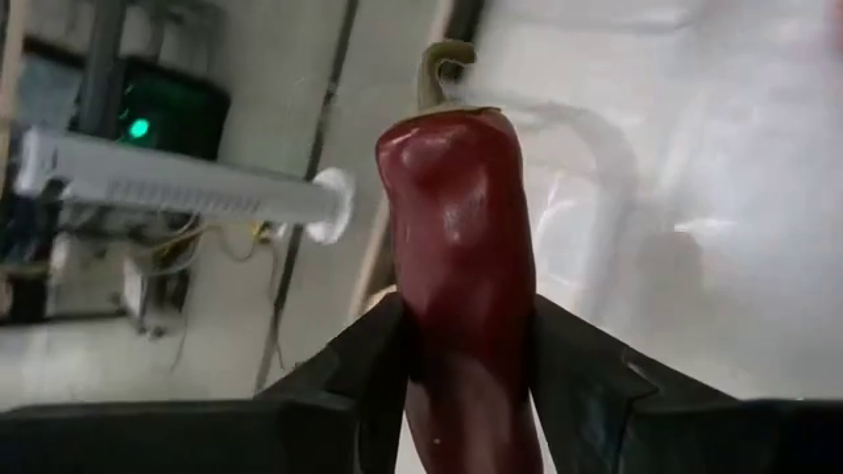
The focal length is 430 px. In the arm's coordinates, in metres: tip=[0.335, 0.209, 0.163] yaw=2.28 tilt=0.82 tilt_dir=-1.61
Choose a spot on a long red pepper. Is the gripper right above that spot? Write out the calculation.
Long red pepper: pixel (453, 223)
Where the gripper would land: (464, 315)
Offset right in the picture: about 0.012 m (measured parallel to the ground, though from here the point appears left of the landing spot)
Offset up in the picture: about 0.019 m
Picture right, in the arm's axes = (cos(yaw), sin(yaw)) = (cos(2.28), sin(2.28)) = (-0.651, 0.759)
Picture up, in the arm's axes = (-sin(yaw), cos(yaw)) = (-0.759, -0.651)
Move = offset right * picture right + offset up * picture up = 0.012 * (-0.651, 0.759) + 0.019 * (-0.759, -0.651) = (-0.022, -0.003) m
New position = tip + move = (0.335, 0.209) + (-0.022, -0.003) = (0.313, 0.206) m
Length of the move = sqrt((-0.022)^2 + (-0.003)^2) = 0.022 m
Lined up (within 0.02 m)? 0.022 >= 0.02, so no
